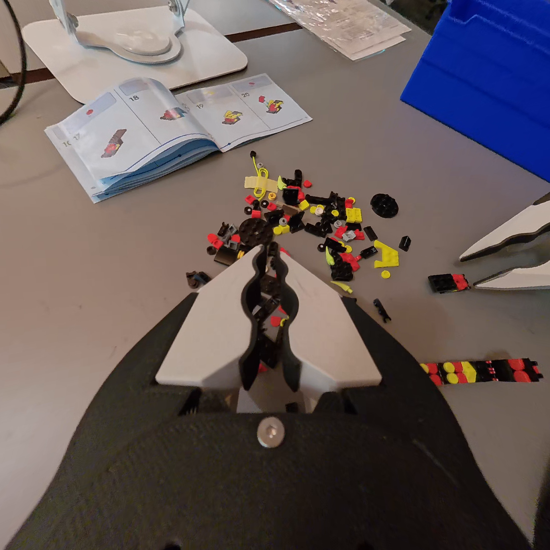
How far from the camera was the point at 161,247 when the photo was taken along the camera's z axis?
0.645 feet

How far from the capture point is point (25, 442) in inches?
5.29

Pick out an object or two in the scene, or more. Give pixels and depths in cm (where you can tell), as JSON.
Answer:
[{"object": "open instruction booklet", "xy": [166, 131], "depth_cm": 21.3}, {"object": "clear plastic bag", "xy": [342, 23]}, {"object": "blue bin", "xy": [488, 80], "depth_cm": 28.9}]

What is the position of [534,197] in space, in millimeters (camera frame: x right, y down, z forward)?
(354, -106, 315)

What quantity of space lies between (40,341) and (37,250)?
0.237 ft

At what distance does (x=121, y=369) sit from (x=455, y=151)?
446 mm

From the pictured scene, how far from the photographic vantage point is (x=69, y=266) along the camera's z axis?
0.582 feet

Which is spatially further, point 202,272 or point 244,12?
point 244,12

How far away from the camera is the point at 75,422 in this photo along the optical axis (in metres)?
0.142

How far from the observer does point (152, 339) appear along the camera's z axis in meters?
0.076

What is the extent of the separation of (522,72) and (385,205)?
22.9 centimetres

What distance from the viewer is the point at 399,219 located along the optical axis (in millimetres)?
257

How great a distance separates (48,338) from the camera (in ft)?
0.514

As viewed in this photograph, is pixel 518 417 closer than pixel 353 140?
Yes

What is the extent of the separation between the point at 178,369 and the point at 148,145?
8.59 inches

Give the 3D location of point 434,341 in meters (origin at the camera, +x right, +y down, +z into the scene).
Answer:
(0.141, 0.059, 0.205)

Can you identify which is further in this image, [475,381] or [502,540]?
[475,381]

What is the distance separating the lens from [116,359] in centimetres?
15.8
